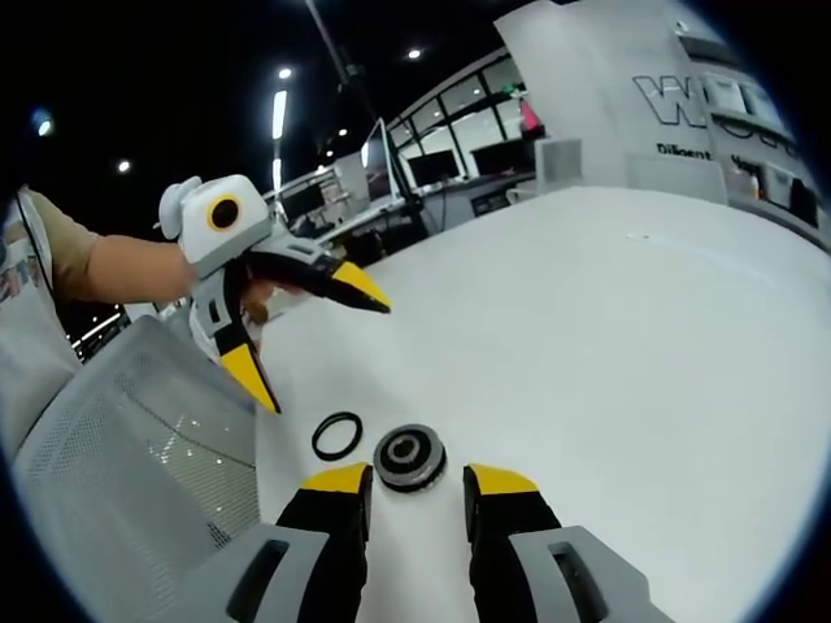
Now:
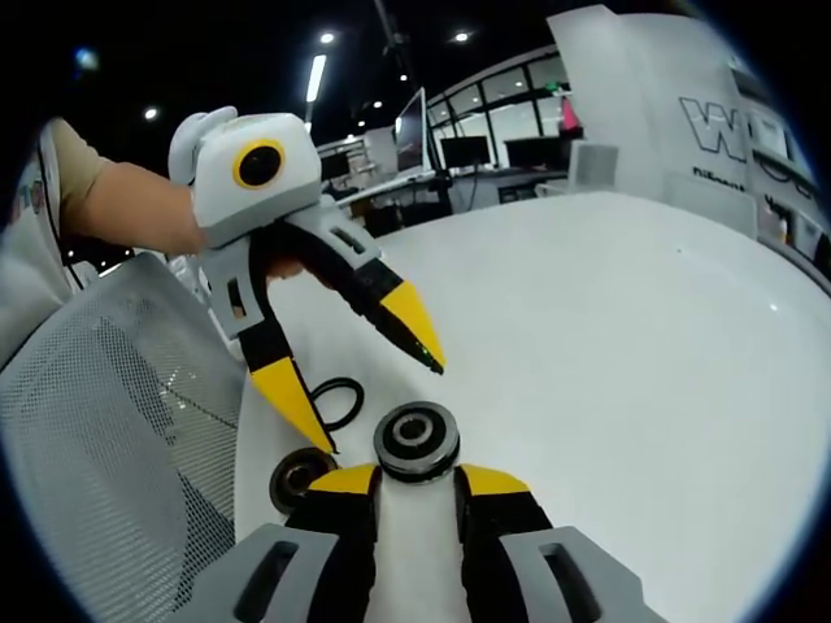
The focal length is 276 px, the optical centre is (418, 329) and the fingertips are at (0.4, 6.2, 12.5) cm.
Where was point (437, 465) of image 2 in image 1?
[427, 477]
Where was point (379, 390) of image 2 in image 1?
[375, 417]
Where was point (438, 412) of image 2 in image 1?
[424, 431]
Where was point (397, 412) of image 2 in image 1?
[391, 435]
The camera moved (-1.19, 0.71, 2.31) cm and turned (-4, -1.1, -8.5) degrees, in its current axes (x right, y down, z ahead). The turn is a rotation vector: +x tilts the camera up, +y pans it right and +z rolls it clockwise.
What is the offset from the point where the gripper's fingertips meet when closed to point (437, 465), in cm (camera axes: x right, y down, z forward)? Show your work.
Match in image 1: (427, 477)
Lens distortion: too large to triangulate
Depth: about 11.6 cm
Right of the camera: about 0.9 cm
Down from the camera: about 6.3 cm
Offset = (right, down, depth) - fingertips = (0.9, 6.3, 11.6) - (0.4, 6.2, 12.5) = (0.5, 0.1, -0.9) cm
Between the fingers? yes
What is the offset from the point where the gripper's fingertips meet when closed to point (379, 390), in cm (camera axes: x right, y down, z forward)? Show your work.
Match in image 1: (375, 417)
Lens distortion: too large to triangulate
Depth: about 18.5 cm
Right of the camera = (x - centre x) * depth / focal length = (379 - 418) * 18.5 / 276 = -2.6 cm
Down from the camera = (y - centre y) * depth / focal length = (390 - 329) * 18.5 / 276 = 4.1 cm
Offset = (right, down, depth) - fingertips = (-2.6, 4.1, 18.5) - (0.4, 6.2, 12.5) = (-3.0, -2.1, 6.0) cm
Between the fingers? no
